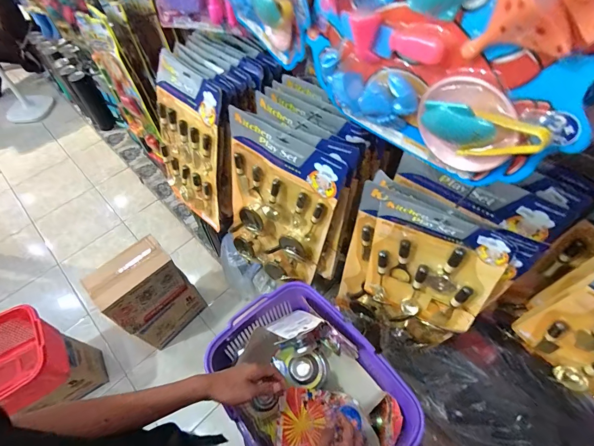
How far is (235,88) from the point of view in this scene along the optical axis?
78.1cm

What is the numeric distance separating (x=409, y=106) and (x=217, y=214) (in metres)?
0.764

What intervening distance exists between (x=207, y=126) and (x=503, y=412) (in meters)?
1.126

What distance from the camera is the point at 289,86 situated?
2.356ft

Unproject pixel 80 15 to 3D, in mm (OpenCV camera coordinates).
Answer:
(-727, -699, 1085)

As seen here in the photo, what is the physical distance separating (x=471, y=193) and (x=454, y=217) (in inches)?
3.80

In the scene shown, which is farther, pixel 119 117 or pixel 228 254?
pixel 119 117

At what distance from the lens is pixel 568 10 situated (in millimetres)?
185

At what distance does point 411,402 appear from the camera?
63.1 centimetres

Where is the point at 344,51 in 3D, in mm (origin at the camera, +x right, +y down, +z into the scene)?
(51, -185, 347)

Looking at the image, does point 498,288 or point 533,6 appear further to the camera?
point 498,288

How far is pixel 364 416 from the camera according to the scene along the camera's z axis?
710mm

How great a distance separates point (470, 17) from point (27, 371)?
70.13 inches

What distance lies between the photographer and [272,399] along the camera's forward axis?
0.689 metres

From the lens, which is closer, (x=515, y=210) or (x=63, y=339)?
(x=515, y=210)

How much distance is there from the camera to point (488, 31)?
23.4cm

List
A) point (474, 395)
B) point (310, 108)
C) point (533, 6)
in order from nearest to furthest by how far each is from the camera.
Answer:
point (533, 6) → point (310, 108) → point (474, 395)

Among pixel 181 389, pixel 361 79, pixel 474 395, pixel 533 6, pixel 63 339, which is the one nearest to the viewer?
pixel 533 6

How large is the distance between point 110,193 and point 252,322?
2037 millimetres

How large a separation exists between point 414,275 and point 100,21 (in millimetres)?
1222

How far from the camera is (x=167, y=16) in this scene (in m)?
0.769

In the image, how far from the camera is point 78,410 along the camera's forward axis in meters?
0.437

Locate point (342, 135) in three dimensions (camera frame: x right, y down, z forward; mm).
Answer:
(90, -173, 641)
